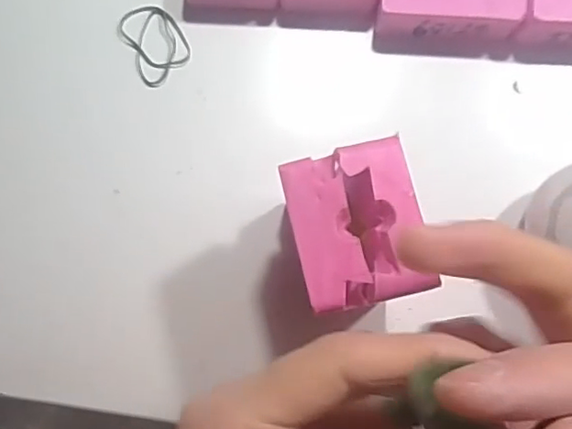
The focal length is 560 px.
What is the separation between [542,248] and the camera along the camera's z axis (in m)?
0.147

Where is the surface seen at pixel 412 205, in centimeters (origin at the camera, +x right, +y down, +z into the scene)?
(4.0, -0.2, 18.9)

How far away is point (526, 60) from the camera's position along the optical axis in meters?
0.273

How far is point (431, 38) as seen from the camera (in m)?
0.267

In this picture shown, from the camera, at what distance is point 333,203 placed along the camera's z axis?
18.7 cm

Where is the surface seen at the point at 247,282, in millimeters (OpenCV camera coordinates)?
(-19, 31, 252)

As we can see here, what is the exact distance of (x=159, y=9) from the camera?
272 mm

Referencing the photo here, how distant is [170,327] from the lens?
246mm

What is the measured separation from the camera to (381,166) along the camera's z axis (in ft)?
0.626

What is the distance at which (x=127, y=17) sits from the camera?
10.64 inches

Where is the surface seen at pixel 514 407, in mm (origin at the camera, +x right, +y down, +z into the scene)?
(40, 35, 105)

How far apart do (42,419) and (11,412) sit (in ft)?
0.058

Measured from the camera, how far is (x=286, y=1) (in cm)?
26.2
